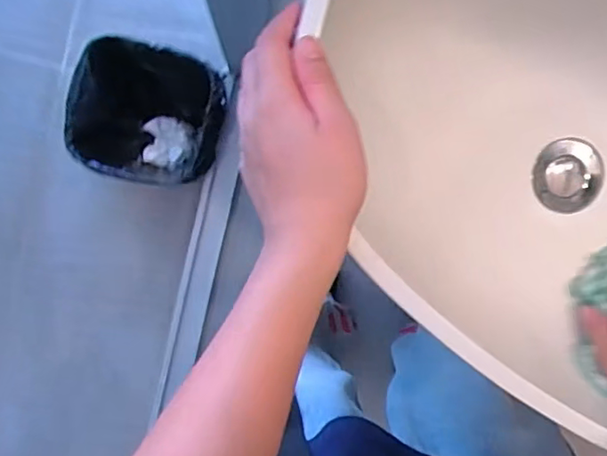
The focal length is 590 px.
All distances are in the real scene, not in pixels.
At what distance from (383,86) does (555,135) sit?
0.496 ft

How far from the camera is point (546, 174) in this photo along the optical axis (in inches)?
19.09

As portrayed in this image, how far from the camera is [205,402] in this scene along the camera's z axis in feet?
0.843

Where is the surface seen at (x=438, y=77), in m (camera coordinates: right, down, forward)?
(0.110, -0.122, 0.480)

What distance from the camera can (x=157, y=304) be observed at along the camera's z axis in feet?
4.598

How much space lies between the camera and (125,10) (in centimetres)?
121.7

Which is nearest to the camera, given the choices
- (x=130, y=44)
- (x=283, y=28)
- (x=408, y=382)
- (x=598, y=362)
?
(x=283, y=28)

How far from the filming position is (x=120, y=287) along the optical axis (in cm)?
136.3

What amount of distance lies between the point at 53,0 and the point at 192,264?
0.605 meters

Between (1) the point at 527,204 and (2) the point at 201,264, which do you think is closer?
(1) the point at 527,204

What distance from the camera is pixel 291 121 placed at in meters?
0.298

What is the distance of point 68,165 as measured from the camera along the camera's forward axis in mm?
1180

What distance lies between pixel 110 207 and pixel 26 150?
0.199 meters

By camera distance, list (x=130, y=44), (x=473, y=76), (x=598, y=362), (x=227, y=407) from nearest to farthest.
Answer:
(x=227, y=407) < (x=598, y=362) < (x=473, y=76) < (x=130, y=44)

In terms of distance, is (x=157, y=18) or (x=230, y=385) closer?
(x=230, y=385)

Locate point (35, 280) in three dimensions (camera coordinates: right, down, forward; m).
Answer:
(-0.595, 0.115, 1.304)

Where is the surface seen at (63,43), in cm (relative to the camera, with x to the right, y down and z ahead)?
(-48.5, -37.3, 119.0)

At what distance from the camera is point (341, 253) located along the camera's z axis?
299 millimetres

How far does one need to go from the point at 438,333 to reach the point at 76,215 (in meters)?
1.065

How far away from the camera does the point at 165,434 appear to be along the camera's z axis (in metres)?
0.247

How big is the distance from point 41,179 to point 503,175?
1.007 meters

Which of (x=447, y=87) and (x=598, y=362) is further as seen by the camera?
(x=447, y=87)

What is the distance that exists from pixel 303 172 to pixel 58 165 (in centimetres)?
104.2
